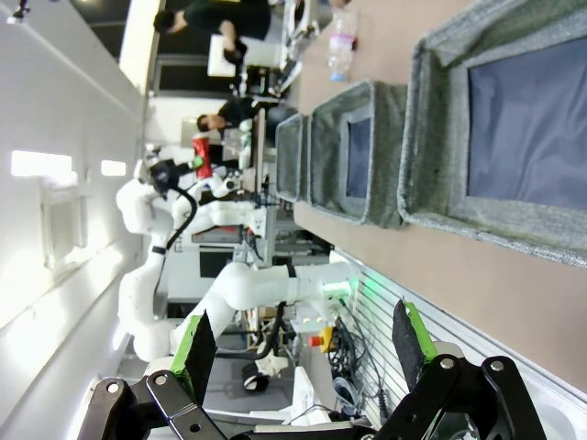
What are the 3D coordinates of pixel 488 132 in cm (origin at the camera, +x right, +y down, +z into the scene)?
(21.9, -10.7, 32.0)

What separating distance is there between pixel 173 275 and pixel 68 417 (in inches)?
113.51

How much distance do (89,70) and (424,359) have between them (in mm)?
4359

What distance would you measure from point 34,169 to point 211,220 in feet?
5.200

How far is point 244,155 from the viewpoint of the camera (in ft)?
8.912

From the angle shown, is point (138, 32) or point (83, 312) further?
point (138, 32)

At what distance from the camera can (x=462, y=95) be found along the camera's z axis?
350mm

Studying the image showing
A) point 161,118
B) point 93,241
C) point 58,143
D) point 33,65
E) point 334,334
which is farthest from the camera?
point 161,118

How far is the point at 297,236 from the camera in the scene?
3.090m

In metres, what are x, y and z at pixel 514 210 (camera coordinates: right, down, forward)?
(0.222, -0.018, 0.285)

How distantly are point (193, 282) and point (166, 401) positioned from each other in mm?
5058

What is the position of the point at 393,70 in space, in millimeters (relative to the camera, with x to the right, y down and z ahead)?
(176, -276, 525)

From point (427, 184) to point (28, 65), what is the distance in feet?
9.694

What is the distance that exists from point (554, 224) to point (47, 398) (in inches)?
118.10

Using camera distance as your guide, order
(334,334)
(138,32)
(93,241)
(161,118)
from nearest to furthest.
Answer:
(334,334) → (93,241) → (138,32) → (161,118)

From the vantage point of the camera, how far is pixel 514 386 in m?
0.078

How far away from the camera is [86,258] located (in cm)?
320.4

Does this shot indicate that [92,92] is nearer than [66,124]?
No

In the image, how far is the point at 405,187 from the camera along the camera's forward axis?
0.369m

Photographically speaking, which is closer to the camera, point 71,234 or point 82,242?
point 71,234

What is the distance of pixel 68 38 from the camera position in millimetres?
2441

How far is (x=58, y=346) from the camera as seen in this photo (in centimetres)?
224.3

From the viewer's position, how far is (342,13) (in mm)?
630
